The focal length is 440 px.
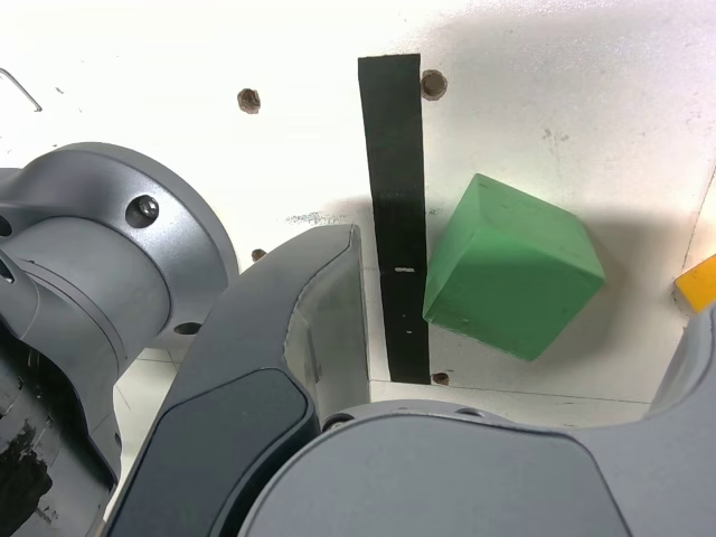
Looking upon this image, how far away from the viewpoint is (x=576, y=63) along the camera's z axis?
0.128 meters

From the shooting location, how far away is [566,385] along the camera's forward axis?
19.9cm

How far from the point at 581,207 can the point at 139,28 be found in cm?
16.4

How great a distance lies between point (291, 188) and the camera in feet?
0.557

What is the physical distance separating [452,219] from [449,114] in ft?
0.117

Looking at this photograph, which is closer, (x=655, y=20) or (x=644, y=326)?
(x=655, y=20)

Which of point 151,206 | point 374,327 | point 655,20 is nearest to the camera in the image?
point 655,20

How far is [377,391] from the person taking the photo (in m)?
0.226

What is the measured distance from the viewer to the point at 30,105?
17.1cm

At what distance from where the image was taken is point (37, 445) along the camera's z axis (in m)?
0.129

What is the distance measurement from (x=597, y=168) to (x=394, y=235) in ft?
0.242

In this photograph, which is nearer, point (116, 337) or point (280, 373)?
point (280, 373)

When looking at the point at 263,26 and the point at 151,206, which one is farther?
the point at 151,206

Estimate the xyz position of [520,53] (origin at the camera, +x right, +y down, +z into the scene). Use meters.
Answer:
(0.050, -0.065, 0.129)

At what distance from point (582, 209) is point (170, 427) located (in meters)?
0.145

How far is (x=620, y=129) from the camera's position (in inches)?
5.34

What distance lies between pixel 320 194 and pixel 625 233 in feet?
0.366

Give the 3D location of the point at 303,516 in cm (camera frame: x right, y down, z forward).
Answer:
(-0.6, 3.0, 5.3)

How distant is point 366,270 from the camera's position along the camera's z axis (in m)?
0.185

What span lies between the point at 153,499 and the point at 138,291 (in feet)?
0.400

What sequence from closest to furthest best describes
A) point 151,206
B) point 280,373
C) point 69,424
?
1. point 280,373
2. point 69,424
3. point 151,206

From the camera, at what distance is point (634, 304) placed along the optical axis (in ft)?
0.554

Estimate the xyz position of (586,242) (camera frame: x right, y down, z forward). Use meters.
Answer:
(0.073, -0.008, 0.136)
